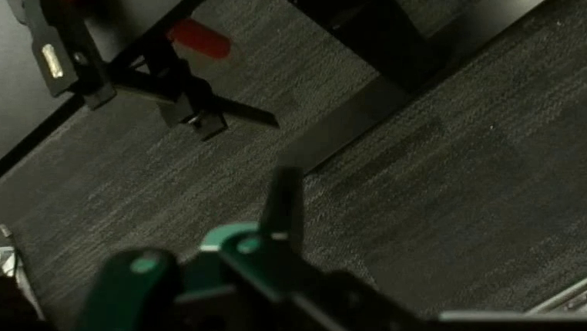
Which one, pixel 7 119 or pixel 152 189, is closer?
pixel 7 119

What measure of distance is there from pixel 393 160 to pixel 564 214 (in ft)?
1.038

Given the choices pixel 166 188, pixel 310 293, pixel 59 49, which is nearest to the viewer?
pixel 310 293

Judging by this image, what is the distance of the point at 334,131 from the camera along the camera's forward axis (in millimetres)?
1051

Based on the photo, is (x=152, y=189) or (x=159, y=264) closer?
(x=159, y=264)

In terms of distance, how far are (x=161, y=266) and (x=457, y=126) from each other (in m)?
0.954

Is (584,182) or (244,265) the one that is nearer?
(244,265)

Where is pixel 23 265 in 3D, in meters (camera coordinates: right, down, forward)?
(-0.623, 0.234, 1.401)

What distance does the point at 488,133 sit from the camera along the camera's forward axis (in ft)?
3.214

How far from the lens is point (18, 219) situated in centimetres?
142.1

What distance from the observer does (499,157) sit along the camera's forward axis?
0.970 m

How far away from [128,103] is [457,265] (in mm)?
796

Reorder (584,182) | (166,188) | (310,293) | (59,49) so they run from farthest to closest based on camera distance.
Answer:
(166,188)
(584,182)
(59,49)
(310,293)

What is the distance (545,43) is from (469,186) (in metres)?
0.283

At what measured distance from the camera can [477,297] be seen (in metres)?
0.975

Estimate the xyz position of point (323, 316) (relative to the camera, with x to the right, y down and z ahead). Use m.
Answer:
(0.005, 0.023, 0.086)

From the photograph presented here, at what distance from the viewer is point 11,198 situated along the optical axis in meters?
1.436

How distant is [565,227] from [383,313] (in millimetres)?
951

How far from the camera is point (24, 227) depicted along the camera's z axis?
141.2cm

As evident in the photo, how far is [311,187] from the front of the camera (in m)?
1.123

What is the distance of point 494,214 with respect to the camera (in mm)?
970

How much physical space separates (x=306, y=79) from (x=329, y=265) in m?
0.367

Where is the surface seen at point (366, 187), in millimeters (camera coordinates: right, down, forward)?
(140, 41, 1072)
